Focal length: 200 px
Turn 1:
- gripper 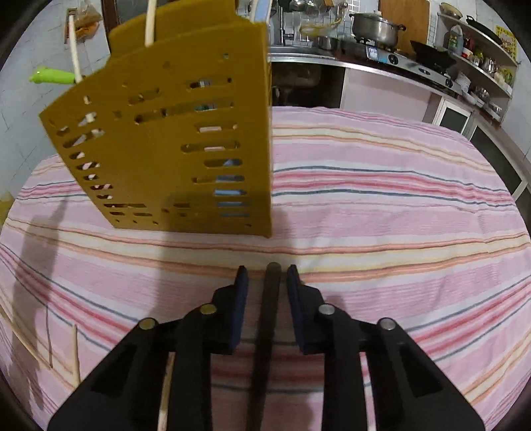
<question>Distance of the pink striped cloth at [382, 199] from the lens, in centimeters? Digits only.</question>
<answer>15.5</answer>
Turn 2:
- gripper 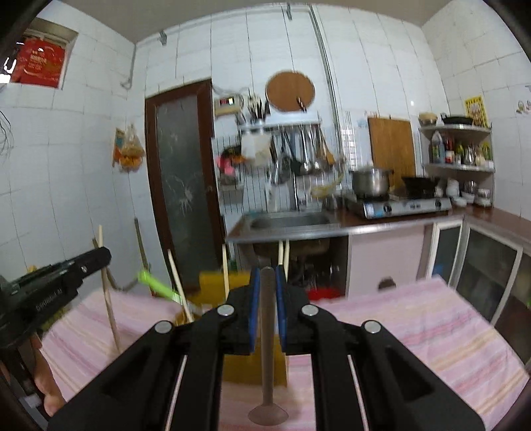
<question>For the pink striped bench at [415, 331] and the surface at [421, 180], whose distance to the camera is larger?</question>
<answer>surface at [421, 180]</answer>
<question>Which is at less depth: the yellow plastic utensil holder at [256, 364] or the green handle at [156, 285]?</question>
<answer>yellow plastic utensil holder</answer>
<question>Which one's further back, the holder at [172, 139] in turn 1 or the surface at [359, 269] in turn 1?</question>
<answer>surface at [359, 269] in turn 1</answer>
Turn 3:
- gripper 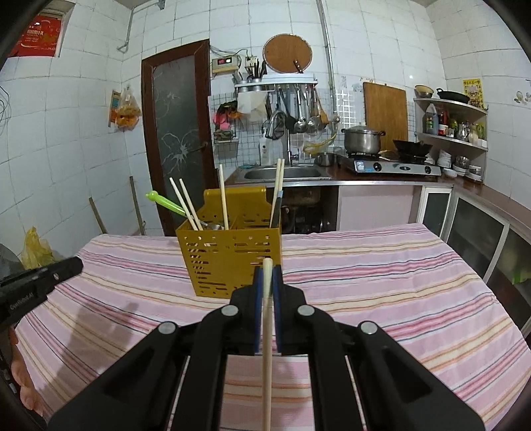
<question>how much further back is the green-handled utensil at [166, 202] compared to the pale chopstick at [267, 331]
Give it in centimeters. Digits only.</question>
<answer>20.3</answer>
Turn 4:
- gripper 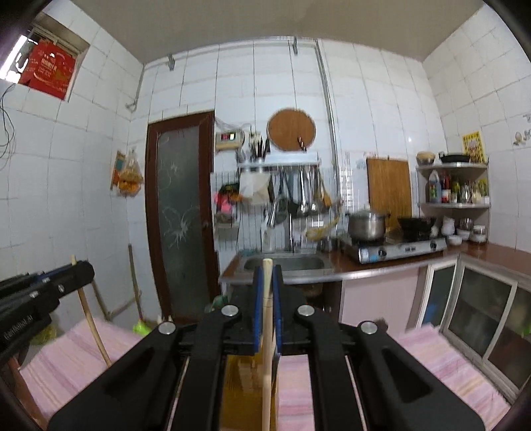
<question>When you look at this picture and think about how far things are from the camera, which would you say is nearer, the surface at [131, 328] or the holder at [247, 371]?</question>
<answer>holder at [247, 371]</answer>
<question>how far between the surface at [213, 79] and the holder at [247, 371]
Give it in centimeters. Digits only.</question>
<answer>191.8</answer>
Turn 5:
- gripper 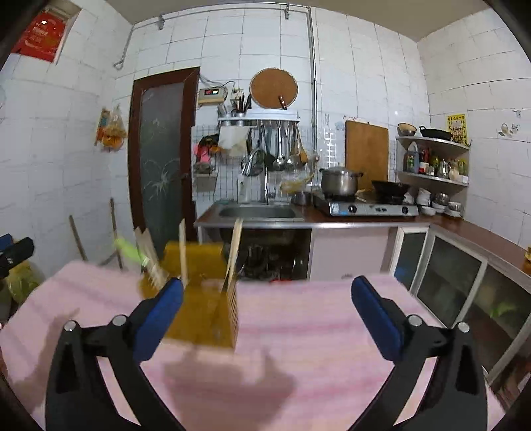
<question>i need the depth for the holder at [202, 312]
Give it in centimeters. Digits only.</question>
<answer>27.1</answer>
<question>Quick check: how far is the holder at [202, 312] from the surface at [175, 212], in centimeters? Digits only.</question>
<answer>150.0</answer>
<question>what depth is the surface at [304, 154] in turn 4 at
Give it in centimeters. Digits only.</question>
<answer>142.2</answer>
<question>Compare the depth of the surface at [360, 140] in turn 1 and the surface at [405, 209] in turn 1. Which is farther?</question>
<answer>surface at [360, 140] in turn 1</answer>
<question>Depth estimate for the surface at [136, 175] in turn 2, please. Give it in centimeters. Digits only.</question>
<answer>153.7</answer>
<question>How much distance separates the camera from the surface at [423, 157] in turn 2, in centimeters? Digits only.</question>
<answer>133.3</answer>
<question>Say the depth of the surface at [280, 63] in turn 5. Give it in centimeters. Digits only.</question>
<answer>129.6</answer>
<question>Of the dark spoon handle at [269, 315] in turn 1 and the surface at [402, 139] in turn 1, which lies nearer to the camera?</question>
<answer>dark spoon handle at [269, 315] in turn 1</answer>
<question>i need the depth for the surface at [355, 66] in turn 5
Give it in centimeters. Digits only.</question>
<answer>130.6</answer>
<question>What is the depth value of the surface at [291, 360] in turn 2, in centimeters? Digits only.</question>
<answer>28.4</answer>
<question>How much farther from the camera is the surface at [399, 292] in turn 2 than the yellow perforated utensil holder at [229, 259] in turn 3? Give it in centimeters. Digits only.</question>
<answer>10.1</answer>
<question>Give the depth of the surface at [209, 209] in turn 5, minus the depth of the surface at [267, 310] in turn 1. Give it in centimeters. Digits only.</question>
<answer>116.8</answer>
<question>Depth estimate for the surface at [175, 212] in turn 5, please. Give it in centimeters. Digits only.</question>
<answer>159.9</answer>
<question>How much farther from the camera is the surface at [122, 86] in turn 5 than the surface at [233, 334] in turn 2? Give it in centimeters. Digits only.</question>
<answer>116.2</answer>
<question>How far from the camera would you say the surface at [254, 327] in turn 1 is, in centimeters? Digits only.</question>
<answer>10.5</answer>
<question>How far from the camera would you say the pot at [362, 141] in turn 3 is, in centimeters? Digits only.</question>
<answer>106.0</answer>
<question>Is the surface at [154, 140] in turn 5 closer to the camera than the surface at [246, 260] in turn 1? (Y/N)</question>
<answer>N</answer>
